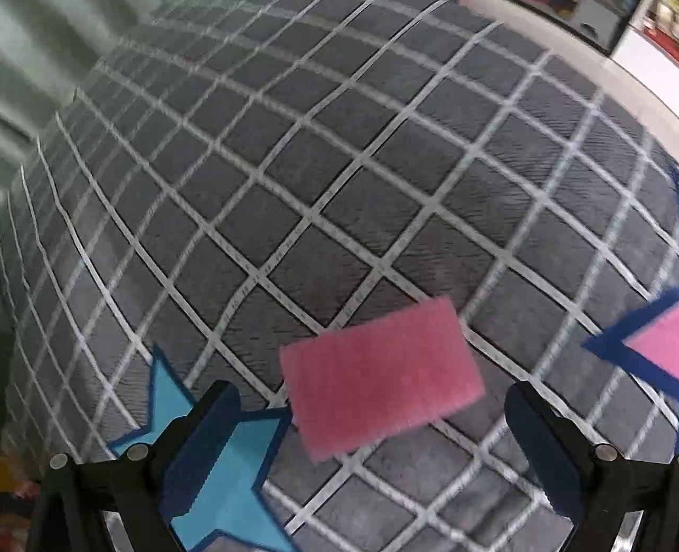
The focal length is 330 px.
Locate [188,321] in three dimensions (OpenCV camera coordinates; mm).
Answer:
(-78, 23, 154)

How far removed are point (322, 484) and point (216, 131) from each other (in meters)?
0.204

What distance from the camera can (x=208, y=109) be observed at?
0.187 meters

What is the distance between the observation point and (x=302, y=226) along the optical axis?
15.5 cm

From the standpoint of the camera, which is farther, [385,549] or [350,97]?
[350,97]

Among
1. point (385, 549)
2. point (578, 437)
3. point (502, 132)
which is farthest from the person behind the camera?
point (502, 132)

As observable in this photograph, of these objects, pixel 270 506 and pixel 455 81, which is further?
pixel 455 81

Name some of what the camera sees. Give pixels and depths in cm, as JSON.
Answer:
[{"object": "pink sponge", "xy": [381, 377], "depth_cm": 11.2}, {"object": "blue star", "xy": [221, 484], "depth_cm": 13.3}]

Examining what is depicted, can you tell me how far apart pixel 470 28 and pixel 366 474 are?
27.4 centimetres

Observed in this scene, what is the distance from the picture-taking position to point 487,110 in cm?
15.2

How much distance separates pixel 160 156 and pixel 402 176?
158mm

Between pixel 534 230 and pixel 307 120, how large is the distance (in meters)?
0.135

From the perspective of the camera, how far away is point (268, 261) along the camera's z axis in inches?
6.05

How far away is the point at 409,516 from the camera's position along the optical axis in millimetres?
116

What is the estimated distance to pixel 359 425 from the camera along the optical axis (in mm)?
109

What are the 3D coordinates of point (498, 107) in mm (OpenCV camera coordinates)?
(88, -98, 151)

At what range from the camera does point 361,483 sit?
0.124 m

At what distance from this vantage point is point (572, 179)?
13.6 cm
